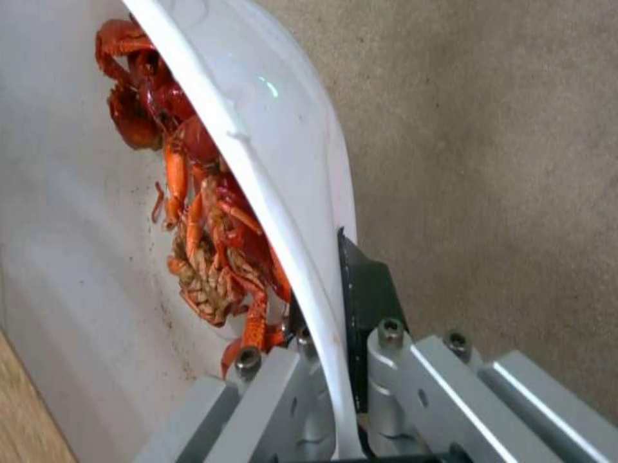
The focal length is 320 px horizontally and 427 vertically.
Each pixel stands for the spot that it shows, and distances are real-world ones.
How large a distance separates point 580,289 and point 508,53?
0.35 metres

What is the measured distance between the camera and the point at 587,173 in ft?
1.75

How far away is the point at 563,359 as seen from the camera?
59.4 centimetres

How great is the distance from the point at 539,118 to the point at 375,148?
1.006ft

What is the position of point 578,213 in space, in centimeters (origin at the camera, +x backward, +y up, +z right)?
(-54.9, 2.8, 47.4)

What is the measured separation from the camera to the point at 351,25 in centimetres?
70.6

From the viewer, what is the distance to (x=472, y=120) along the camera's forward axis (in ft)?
2.00

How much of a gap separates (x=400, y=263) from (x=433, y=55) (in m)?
0.34

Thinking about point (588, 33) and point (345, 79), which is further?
point (345, 79)

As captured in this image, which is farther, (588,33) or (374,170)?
(374,170)

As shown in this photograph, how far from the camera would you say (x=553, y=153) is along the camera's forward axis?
55.4 cm

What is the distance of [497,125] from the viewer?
59.1 centimetres

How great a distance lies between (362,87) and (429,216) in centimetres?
26.3

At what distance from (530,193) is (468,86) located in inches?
7.47

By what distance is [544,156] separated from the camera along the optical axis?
22.07 inches

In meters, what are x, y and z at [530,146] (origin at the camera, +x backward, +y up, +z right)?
(-0.569, 0.119, 0.404)

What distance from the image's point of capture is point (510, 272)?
0.62 m

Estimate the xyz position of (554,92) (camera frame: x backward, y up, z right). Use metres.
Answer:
(-0.540, 0.184, 0.425)

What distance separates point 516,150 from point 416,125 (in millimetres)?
189

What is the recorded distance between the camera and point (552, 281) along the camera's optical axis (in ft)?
1.92
